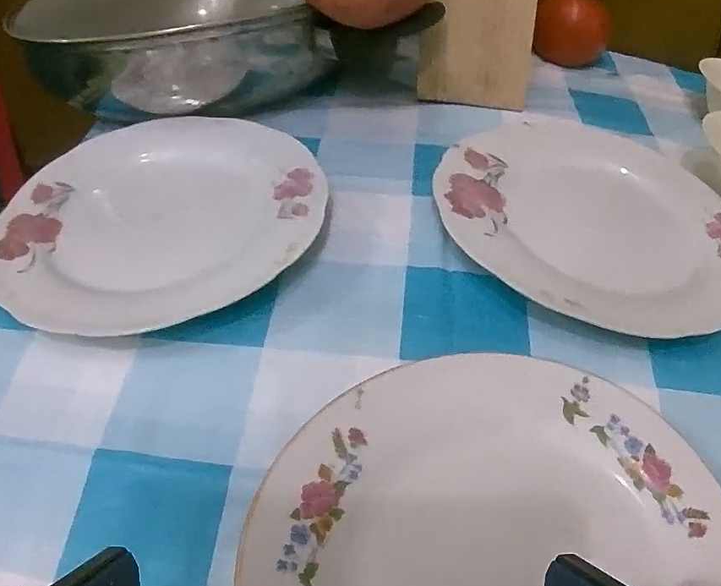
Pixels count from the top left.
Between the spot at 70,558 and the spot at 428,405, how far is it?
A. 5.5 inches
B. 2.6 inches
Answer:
A.
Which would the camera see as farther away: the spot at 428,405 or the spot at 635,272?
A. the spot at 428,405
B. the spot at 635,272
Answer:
B.
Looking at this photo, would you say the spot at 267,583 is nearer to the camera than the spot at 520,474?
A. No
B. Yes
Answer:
B.
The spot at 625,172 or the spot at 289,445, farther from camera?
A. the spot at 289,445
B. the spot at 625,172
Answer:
B.
